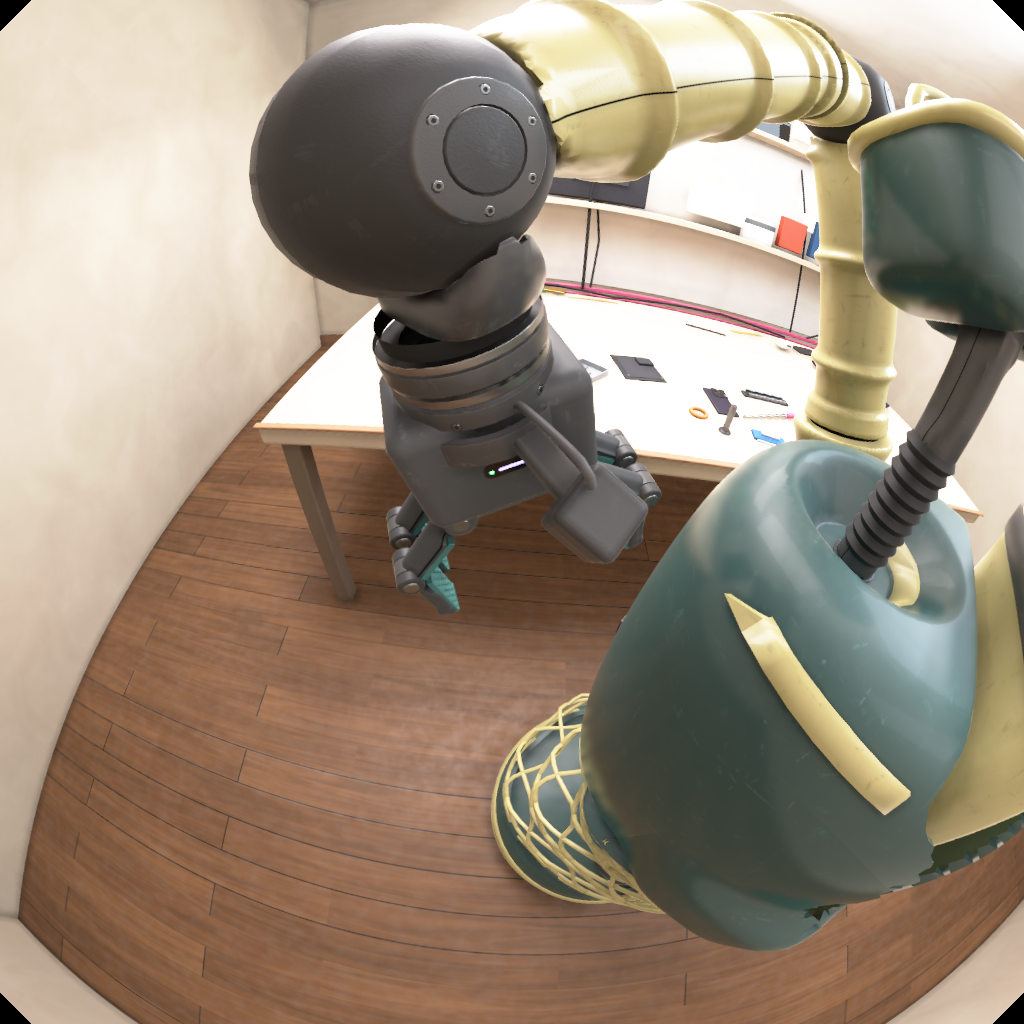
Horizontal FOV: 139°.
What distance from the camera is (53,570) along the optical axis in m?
0.91

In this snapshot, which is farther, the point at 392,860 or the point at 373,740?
the point at 373,740

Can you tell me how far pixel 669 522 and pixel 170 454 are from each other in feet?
8.08

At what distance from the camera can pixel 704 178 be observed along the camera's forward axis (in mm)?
1545

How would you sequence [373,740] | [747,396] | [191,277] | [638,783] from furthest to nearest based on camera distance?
[191,277]
[747,396]
[373,740]
[638,783]

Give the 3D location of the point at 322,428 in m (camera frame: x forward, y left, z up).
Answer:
(0.891, 0.434, 0.191)

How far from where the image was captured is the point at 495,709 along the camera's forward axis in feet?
4.03

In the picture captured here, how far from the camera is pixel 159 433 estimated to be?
4.932 ft

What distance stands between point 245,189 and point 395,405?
2777 millimetres

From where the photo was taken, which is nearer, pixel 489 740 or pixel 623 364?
pixel 489 740

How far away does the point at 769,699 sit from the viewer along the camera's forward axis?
183 millimetres

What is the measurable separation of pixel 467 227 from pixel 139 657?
1.91 m

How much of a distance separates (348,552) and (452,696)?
2.433 ft

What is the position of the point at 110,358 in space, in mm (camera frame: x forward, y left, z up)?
(1099, 1654, 632)

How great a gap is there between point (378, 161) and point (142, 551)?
2209 millimetres

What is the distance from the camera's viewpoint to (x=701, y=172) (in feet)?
5.00

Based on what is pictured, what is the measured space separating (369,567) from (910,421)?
3.67 meters

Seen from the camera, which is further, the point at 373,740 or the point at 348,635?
the point at 348,635

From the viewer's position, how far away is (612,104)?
0.253 ft

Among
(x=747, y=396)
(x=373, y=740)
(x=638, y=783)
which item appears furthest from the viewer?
(x=747, y=396)

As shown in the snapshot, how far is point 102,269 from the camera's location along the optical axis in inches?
35.58

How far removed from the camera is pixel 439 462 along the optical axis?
0.15 metres

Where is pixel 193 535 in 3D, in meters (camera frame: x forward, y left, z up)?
(1.603, 1.502, -0.111)
